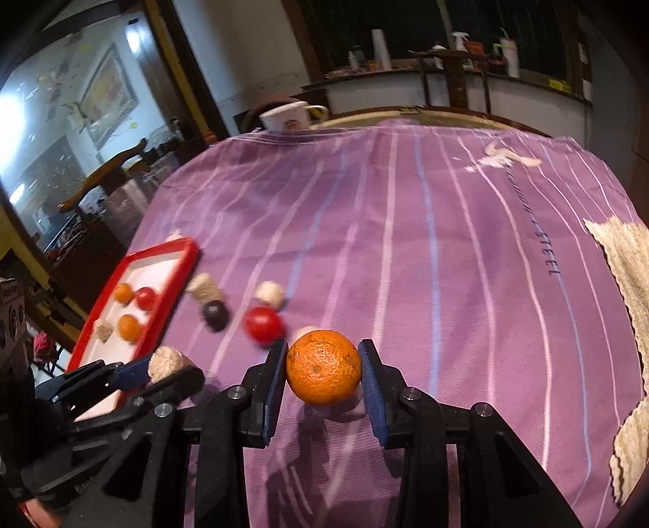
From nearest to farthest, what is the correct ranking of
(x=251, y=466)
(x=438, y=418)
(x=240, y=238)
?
1. (x=438, y=418)
2. (x=251, y=466)
3. (x=240, y=238)

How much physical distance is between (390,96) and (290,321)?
60.84 inches

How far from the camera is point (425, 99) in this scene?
3.276 ft

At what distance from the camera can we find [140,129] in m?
1.019

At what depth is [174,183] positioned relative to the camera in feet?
1.479

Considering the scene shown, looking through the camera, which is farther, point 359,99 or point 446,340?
point 359,99

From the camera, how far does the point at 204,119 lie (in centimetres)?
135.1

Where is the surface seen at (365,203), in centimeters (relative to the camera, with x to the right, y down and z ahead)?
(5.1, -8.7, 27.4)

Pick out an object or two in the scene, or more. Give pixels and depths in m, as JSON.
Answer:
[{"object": "purple-clothed counter", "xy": [405, 243], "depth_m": 0.219}]

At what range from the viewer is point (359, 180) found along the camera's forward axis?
0.308m

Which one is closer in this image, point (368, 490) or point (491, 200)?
point (368, 490)

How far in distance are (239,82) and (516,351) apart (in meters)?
2.025

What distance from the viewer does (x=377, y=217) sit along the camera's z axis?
25.3 centimetres

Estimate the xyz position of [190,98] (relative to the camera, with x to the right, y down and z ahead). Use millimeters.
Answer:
(-881, -1216, 1177)

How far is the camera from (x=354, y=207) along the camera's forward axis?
27.4cm

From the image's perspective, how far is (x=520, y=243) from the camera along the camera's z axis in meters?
0.176

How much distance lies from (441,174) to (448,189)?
4.1 centimetres

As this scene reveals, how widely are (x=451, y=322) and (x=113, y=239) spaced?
36.18 inches
